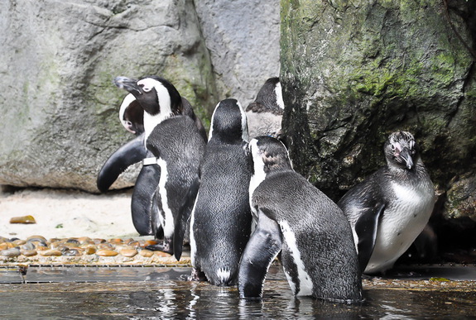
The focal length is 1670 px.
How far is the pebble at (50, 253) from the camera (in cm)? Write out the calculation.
Endpoints: (38, 253), (62, 252)
True size: about 14.6 cm
Size in pixels = sqrt((62 - 38)^2 + (253 - 252)^2) = 24 px
Depth = focal length * true size / size in pixels = 1670 * 14.6 / 24 = 1015.9 cm
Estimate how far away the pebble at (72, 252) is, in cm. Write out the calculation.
Endpoints: (62, 252), (80, 253)
True size: about 11.7 cm
Size in pixels = sqrt((80 - 62)^2 + (253 - 252)^2) = 18 px
Depth = focal length * true size / size in pixels = 1670 * 11.7 / 18 = 1085.5 cm
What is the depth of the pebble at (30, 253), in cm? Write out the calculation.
Endpoints: (20, 253), (37, 252)
True size: about 10.4 cm
Size in pixels = sqrt((37 - 20)^2 + (253 - 252)^2) = 17 px
Depth = focal length * true size / size in pixels = 1670 * 10.4 / 17 = 1021.6 cm
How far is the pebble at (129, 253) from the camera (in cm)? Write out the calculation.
Endpoints: (119, 253), (137, 253)
True size: about 11.5 cm
Size in pixels = 137 - 119 = 18 px
Depth = focal length * true size / size in pixels = 1670 * 11.5 / 18 = 1066.9 cm
